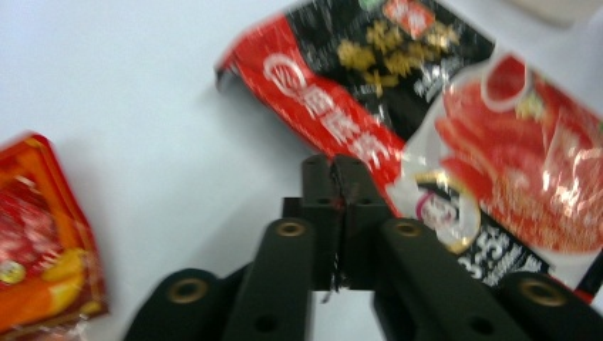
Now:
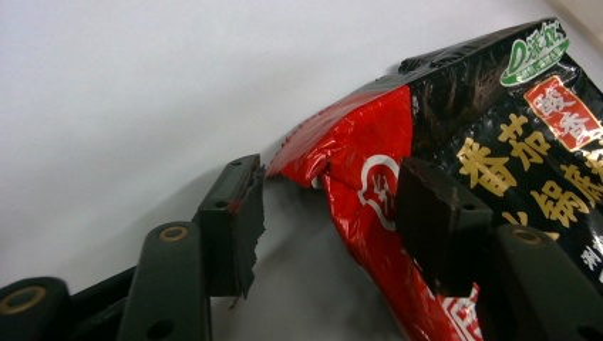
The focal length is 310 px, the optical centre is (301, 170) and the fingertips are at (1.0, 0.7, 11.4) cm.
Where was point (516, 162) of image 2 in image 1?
[378, 52]
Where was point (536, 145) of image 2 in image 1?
[394, 41]
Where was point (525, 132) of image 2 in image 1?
[386, 35]
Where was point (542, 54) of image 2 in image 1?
out of view
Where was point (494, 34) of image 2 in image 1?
out of view
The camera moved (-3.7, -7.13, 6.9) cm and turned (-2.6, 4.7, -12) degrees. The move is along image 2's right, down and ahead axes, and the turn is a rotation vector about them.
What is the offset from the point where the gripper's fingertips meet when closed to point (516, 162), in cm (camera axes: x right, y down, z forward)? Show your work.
Same point in image 1: (378, 52)
Lens distortion: small
With the camera's turn undone = (378, 52) rotated by (2.6, -4.7, 12) degrees = (377, 54)
Disparity in x = 377 - 516 = -139 px
Pixels from centre = 377 - 301 = 76 px
Depth = (focal length * move right - pixels from centre * move ahead) / disparity = (310 * (-3.7) - 76 * 6.9) / (-139) = (-1147 - 524.4) / (-139) = -1671.4 / (-139) = 12.0 cm
Right of the camera = (x - centre x) * depth / focal length = (516 - 301) * 12.0 / 310 = 8.3 cm
Down from the camera = (y - centre y) * depth / focal length = (162 - 170) * 12.0 / 310 = -0.3 cm
Offset = (right, down, depth) - fingertips = (8.3, -0.3, 12.0) - (1.0, 0.7, 11.4) = (7.3, -1.0, 0.6) cm
Between the fingers? no
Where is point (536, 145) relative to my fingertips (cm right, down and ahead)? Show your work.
Same point in image 1: (394, 41)
Lens distortion: small
With the camera's turn undone = (394, 41) rotated by (2.6, -4.7, 12) degrees = (394, 47)
Disparity in x = 394 - 536 = -142 px
Pixels from centre = 394 - 301 = 93 px
Depth = (focal length * move right - pixels from centre * move ahead) / disparity = (310 * (-3.7) - 93 * 6.9) / (-142) = (-1147 - 641.7) / (-142) = -1788.7 / (-142) = 12.6 cm
Right of the camera = (x - centre x) * depth / focal length = (536 - 301) * 12.6 / 310 = 9.6 cm
Down from the camera = (y - centre y) * depth / focal length = (145 - 170) * 12.6 / 310 = -1.0 cm
Offset = (right, down, depth) - fingertips = (9.6, -1.0, 12.6) - (1.0, 0.7, 11.4) = (8.6, -1.7, 1.2) cm
Between the fingers? no
